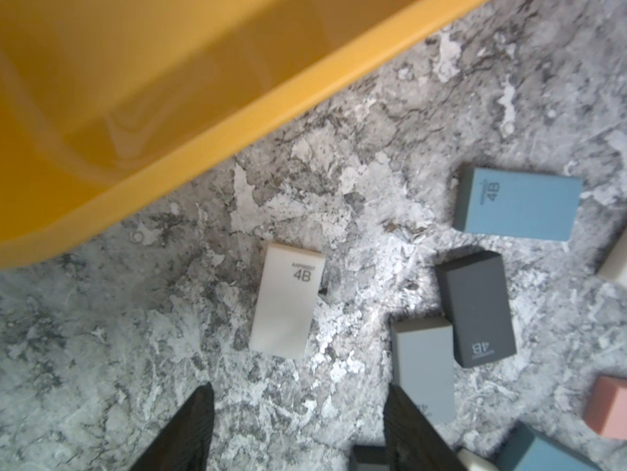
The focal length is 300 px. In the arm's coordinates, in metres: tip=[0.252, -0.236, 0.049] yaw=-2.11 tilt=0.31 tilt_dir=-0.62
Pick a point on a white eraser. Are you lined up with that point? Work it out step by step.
White eraser: pixel (288, 301)
Spot straight below the gripper: (291, 346)
Gap right in the picture: about -0.001 m
Gap up in the picture: about 0.019 m
Picture right, in the arm's axes = (cos(yaw), sin(yaw)) = (cos(-2.11), sin(-2.11)) = (-0.513, -0.858)
Picture up, in the arm's axes = (-sin(yaw), cos(yaw)) = (0.858, -0.513)
Move = gap right * picture right + gap up * picture up = -0.001 * (-0.513, -0.858) + 0.019 * (0.858, -0.513) = (0.017, -0.009) m
Target = tip + move = (0.252, -0.236) + (0.017, -0.009) = (0.269, -0.245) m
Length of the move = sqrt(0.017^2 + (-0.009)^2) = 0.019 m
Lined up (within 0.02 m)? 0.019 < 0.02, so yes
